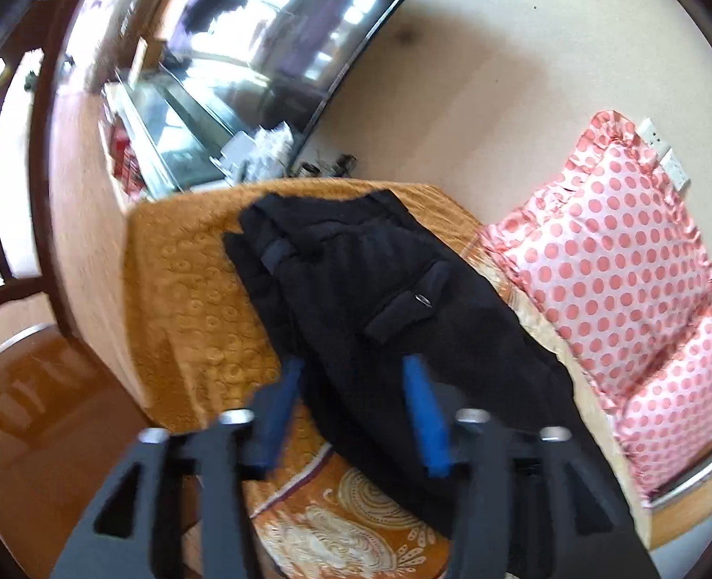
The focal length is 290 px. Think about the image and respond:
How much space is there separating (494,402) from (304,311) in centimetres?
15.4

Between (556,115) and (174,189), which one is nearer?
(556,115)

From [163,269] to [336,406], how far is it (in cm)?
11.7

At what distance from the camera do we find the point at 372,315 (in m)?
0.15

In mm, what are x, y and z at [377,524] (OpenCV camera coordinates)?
(10, 112, 103)

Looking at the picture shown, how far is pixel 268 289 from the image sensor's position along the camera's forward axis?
0.479 feet

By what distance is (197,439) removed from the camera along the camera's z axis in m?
0.06

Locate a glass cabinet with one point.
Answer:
[168, 140]

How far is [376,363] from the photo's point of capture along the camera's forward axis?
0.14m

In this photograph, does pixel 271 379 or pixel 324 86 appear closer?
pixel 271 379

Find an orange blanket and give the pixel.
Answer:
[192,285]

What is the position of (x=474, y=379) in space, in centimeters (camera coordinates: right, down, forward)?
(8.2, 6.2, 18.0)

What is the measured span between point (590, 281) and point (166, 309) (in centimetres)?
58.5

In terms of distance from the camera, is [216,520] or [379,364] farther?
[379,364]

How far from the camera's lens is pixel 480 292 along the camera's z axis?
9.68 inches

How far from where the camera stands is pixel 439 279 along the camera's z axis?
0.726 feet

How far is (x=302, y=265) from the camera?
0.14 meters

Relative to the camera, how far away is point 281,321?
13.9cm

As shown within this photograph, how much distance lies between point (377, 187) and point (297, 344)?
0.28 metres
